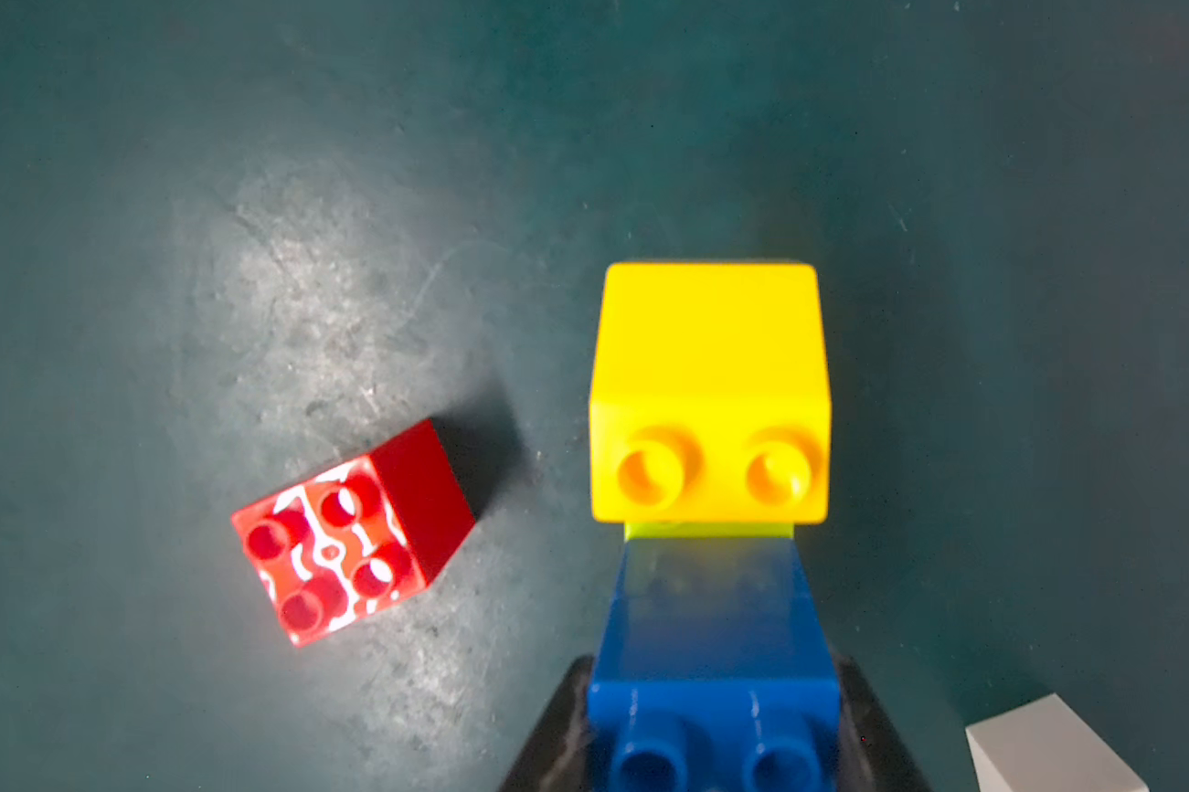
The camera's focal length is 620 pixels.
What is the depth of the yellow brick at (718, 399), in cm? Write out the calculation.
Physical size ≈ 3.7 cm
Opposite edges: (590, 399), (831, 399)
Size in the image = 831 - 590 = 241 px
Depth = focal length × physical size / size in the image = 620 × 3.7 / 241 = 9.5 cm
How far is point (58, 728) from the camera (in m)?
0.171
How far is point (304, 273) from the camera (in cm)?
17.1
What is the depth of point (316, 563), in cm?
13.6
